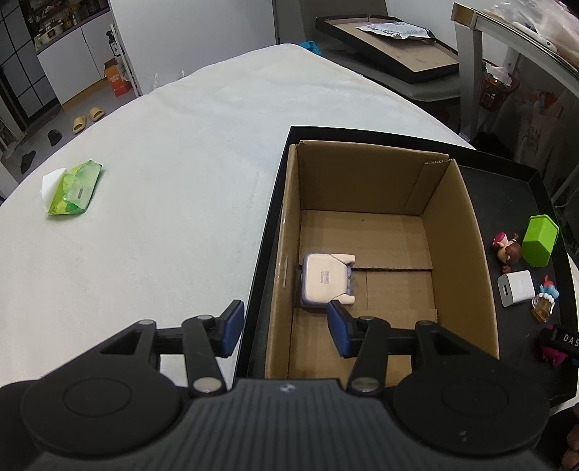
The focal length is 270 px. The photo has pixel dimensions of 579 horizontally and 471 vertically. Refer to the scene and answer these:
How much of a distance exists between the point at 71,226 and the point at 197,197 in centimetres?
22.0

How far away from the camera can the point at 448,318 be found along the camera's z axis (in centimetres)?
18.9

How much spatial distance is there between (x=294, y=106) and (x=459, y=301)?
37.1 centimetres

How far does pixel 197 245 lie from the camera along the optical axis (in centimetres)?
27.7

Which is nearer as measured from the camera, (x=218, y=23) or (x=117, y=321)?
(x=117, y=321)

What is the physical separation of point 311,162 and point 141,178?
26.0 centimetres

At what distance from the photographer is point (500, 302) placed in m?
0.218

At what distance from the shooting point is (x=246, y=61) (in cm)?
52.6

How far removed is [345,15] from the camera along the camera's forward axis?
1.865 feet

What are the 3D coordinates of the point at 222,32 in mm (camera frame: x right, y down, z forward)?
(-343, -1135, 1105)

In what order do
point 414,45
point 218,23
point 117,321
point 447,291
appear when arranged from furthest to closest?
point 218,23, point 414,45, point 117,321, point 447,291

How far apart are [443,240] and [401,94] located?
1.333 ft

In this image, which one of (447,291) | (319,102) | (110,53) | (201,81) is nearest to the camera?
(447,291)

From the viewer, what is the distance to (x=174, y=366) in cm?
21.3

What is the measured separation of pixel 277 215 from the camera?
0.909 feet

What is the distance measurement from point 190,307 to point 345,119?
338 mm

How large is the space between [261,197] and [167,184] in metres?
0.136

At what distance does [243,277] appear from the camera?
0.836 ft

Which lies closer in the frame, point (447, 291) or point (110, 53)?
point (447, 291)

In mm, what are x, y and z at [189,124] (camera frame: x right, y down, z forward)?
(-162, -197, 402)

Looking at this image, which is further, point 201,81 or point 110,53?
point 110,53

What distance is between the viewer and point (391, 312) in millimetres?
217

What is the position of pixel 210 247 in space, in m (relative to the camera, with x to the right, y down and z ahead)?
(-0.078, 0.006, 0.274)
